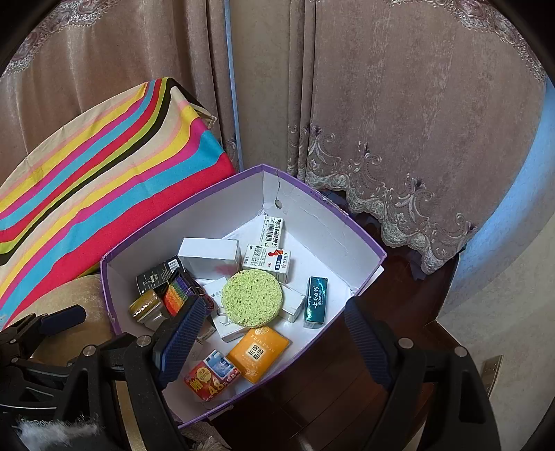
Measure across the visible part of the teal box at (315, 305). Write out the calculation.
Physical span: about 7.7 cm
Opposite edges: (313, 329), (318, 276)
Span in the image = sqrt((318 - 313)^2 + (329 - 276)^2) = 53 px
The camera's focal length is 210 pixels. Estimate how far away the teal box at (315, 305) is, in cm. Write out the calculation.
Depth = focal length * physical span / span in the image = 210 * 7.7 / 53 = 30.5 cm
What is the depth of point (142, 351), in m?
0.06
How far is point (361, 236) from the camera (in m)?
0.26
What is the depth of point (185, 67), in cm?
49.8
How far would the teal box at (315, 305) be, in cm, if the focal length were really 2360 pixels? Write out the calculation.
Depth = focal length * physical span / span in the image = 2360 * 7.7 / 53 = 342.9 cm
